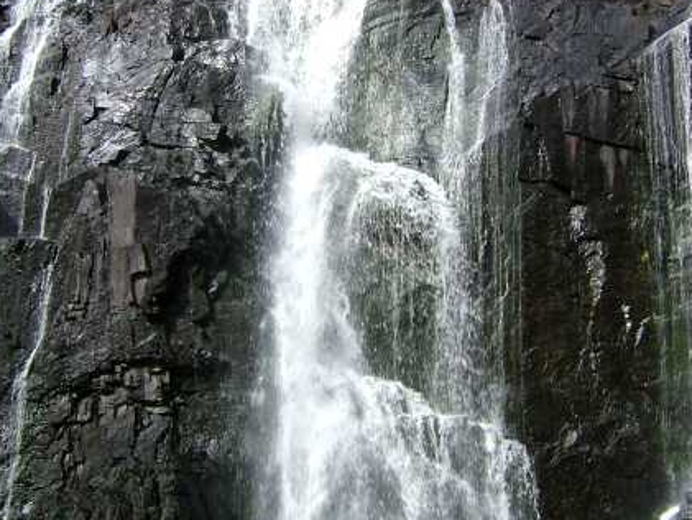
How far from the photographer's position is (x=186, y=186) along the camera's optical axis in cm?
1882

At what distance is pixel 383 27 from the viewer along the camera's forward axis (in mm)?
20350

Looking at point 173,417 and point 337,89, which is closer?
point 173,417

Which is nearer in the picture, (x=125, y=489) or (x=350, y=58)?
(x=125, y=489)

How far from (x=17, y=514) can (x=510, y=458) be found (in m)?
7.06

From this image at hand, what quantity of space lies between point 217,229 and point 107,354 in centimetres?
270

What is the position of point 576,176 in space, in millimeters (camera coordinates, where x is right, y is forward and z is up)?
(3677, 18480, 1327)

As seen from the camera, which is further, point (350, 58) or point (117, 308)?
point (350, 58)

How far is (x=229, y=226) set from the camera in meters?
18.6

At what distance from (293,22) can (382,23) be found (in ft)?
5.77

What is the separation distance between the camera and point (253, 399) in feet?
57.9

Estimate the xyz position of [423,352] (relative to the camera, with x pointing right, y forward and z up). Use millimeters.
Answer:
(1189, 17958, -1424)

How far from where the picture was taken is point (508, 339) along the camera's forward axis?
17696 millimetres

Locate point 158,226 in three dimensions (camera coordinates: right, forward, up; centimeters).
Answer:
(-283, 1770, 51)

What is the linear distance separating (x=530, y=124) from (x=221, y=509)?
766 cm

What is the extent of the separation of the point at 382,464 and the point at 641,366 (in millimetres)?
4270

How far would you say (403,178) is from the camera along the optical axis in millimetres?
18927

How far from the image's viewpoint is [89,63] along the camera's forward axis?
2097 cm

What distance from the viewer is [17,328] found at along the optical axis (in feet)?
58.4

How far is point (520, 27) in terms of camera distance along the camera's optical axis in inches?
781

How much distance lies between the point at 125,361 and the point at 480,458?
536 centimetres
